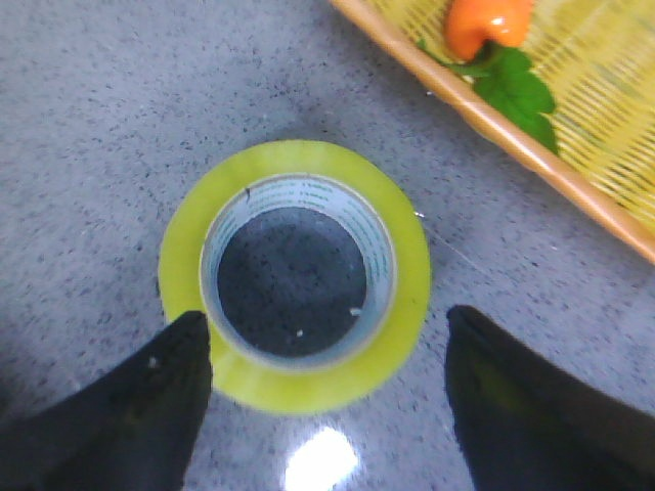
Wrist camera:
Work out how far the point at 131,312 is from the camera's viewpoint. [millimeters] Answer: about 241 millimeters
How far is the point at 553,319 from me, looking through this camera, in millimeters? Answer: about 266 millimeters
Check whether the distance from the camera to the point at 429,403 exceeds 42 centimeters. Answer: no
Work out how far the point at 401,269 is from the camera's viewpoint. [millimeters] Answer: about 214 millimeters
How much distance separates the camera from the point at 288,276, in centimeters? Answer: about 25.4 centimeters
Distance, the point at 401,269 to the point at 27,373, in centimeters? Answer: about 17.5 centimeters
